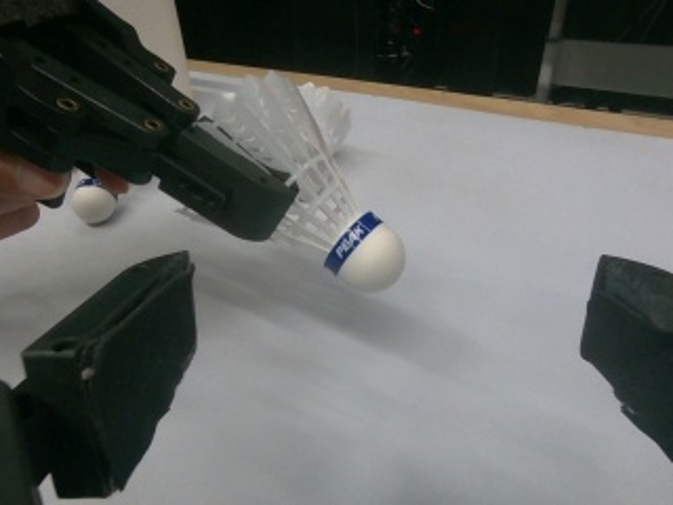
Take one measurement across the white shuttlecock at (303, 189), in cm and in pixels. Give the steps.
Actual size ≈ 8.2 cm
Edge pixels: (236, 92), (372, 290)
Size in pixels = √((372 − 236)² + (290 − 92)²) = 240 px
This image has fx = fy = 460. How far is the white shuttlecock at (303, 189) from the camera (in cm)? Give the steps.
Depth = focal length × actual size ÷ size in pixels = 460 × 8.2 ÷ 240 = 15.7 cm
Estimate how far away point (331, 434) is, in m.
0.176
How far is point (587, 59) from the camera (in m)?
1.556
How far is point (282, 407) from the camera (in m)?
0.187
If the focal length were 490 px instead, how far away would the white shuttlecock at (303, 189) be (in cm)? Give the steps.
Depth = focal length × actual size ÷ size in pixels = 490 × 8.2 ÷ 240 = 16.7 cm
